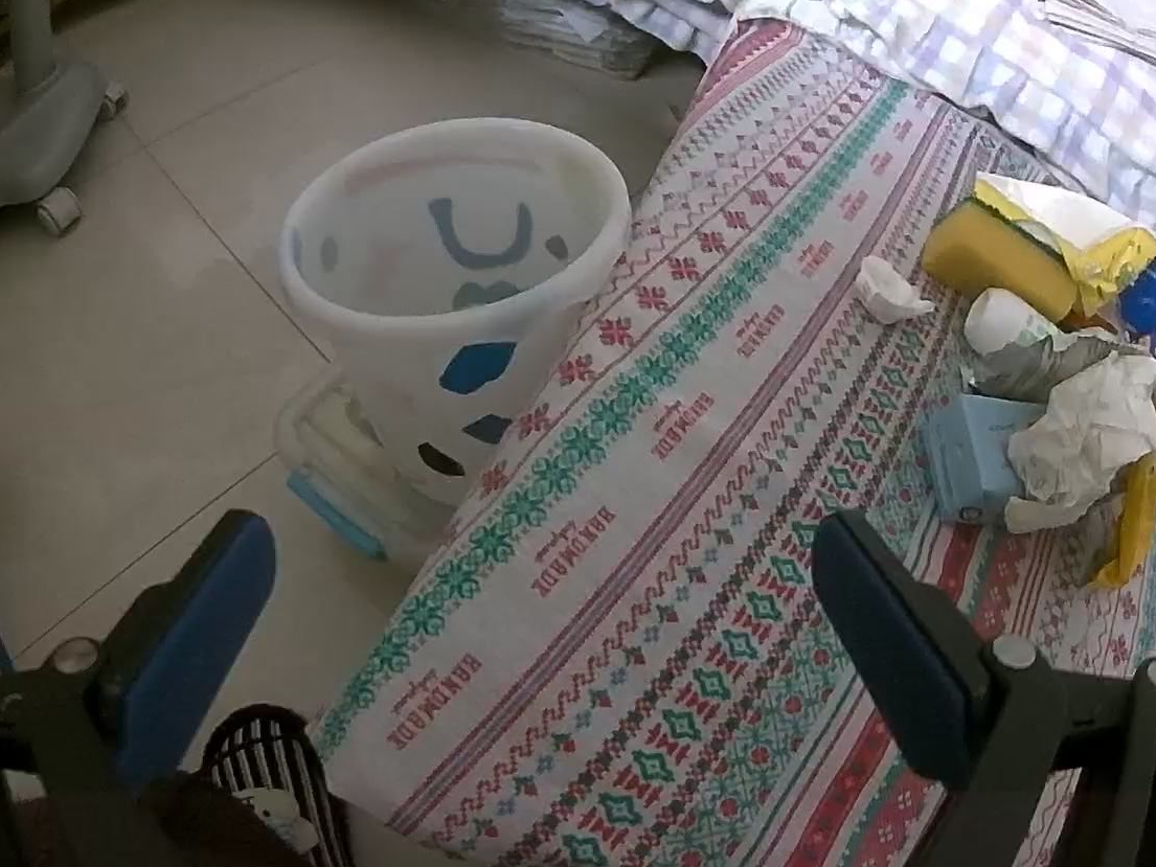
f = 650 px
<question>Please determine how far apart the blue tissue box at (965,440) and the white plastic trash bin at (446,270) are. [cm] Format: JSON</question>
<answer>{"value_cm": 34.8}</answer>
